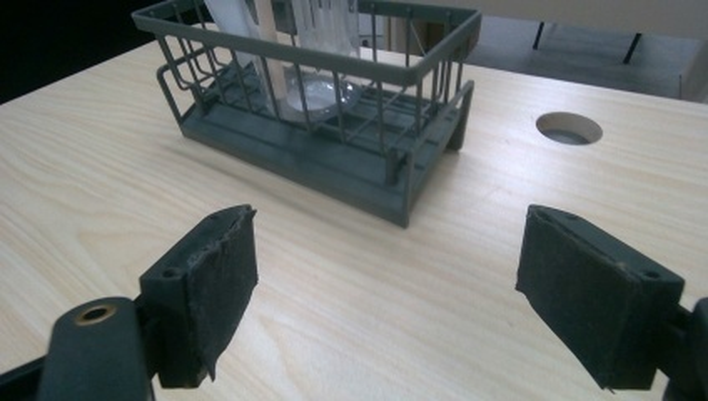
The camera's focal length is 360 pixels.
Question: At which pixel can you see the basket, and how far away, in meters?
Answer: (319,159), 0.264 m

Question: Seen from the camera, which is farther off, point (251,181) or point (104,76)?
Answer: point (104,76)

